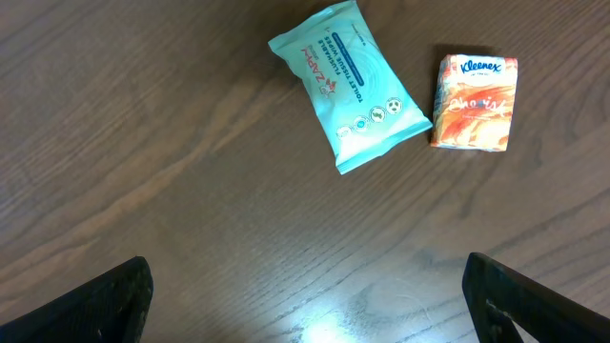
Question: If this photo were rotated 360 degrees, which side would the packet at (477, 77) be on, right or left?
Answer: right

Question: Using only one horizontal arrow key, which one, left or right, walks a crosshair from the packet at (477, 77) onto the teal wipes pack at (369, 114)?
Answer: left

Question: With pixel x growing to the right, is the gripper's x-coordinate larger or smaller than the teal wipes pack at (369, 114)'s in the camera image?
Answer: smaller

